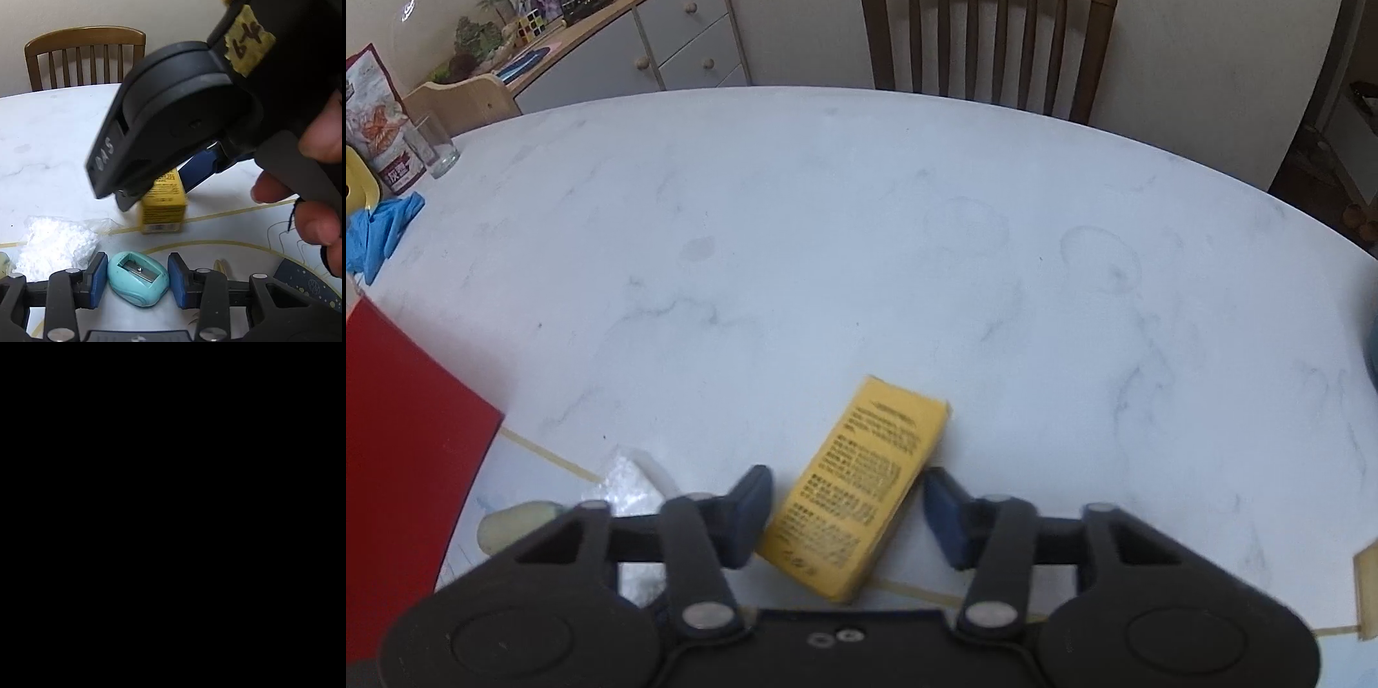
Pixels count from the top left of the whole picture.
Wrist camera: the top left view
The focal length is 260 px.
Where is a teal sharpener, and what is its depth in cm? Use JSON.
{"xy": [139, 279], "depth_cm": 14.0}
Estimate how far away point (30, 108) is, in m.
0.34
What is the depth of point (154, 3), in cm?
82.9
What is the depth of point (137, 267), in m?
0.15
